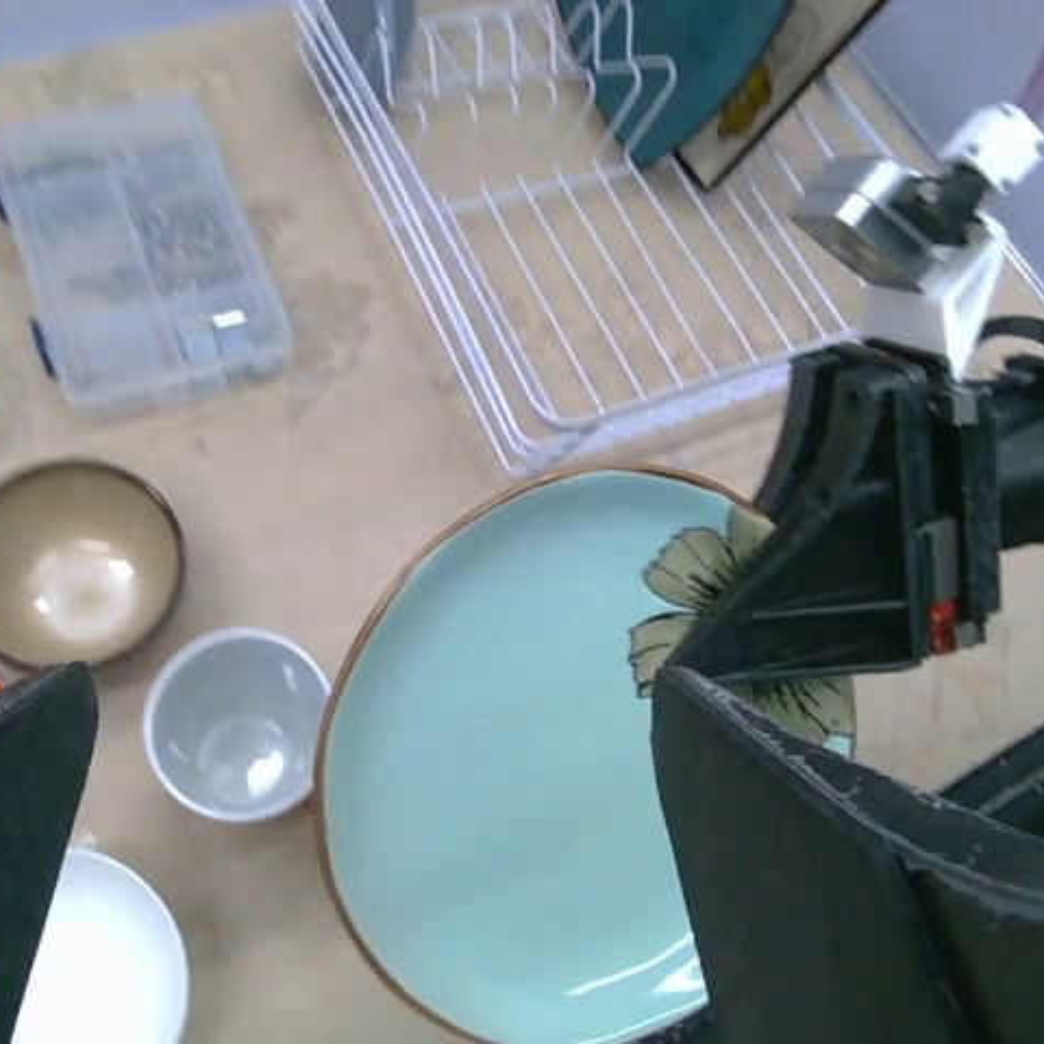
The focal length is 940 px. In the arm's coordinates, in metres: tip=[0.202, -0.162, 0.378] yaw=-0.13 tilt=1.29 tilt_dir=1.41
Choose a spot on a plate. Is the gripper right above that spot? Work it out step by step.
Plate: at (496, 858)
Going straight down, the gripper lands at: (325, 827)
Offset right in the image ≈ 0.059 m
Offset up in the image ≈ -0.004 m
Image right, in the arm's axes = (cos(yaw), sin(yaw)) = (cos(-0.13), sin(-0.13)) = (0.992, -0.130)
Image up, in the arm's axes = (-sin(yaw), cos(yaw)) = (0.130, 0.992)
Move = offset right * image right + offset up * image up = 0.059 * (0.992, -0.130) + (-0.004) * (0.130, 0.992) = (0.058, -0.012) m
New position = tip + move = (0.202, -0.162) + (0.058, -0.012) = (0.260, -0.174) m
Length of the move = sqrt(0.058^2 + (-0.012)^2) = 0.059 m
Lined up (within 0.02 m)? 0.059 >= 0.02, so no
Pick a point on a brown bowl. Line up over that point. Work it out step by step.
Brown bowl: at (68, 553)
Going straight down, the gripper lands at: (325, 827)
Offset right in the image ≈ -0.139 m
Offset up in the image ≈ 0.164 m
Image right, in the arm's axes = (cos(yaw), sin(yaw)) = (cos(-0.13), sin(-0.13)) = (0.992, -0.130)
Image up, in the arm's axes = (-sin(yaw), cos(yaw)) = (0.130, 0.992)
Move = offset right * image right + offset up * image up = -0.139 * (0.992, -0.130) + 0.164 * (0.130, 0.992) = (-0.117, 0.181) m
New position = tip + move = (0.202, -0.162) + (-0.117, 0.181) = (0.085, 0.019) m
Length of the move = sqrt((-0.117)^2 + 0.181^2) = 0.216 m
Lined up to begin with (within 0.02 m)? 0.216 >= 0.02, so no
